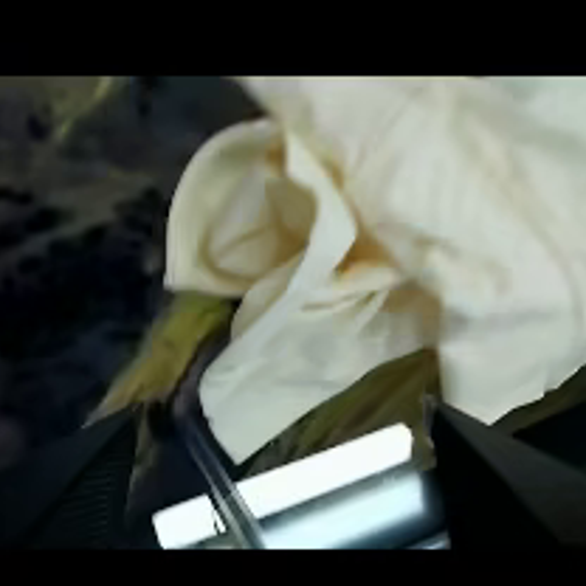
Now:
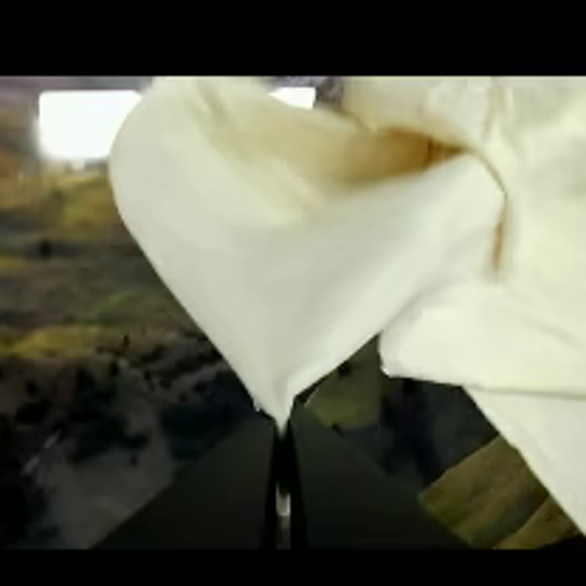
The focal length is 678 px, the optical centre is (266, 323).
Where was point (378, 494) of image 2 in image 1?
on the gripper
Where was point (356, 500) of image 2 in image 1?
on the gripper
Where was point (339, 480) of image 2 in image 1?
on the gripper
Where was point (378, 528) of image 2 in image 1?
on the gripper
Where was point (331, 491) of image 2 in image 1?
on the gripper
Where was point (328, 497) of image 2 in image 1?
on the gripper
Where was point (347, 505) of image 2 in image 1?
on the gripper
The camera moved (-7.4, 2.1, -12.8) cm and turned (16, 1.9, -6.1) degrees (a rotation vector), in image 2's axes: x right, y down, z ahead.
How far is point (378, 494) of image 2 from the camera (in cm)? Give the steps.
Match in image 1: it moves with the camera, so can't triangulate
Depth ≈ 12.2 cm
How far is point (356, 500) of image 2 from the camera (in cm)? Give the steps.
Match in image 1: it moves with the camera, so can't triangulate
Depth ≈ 12.0 cm
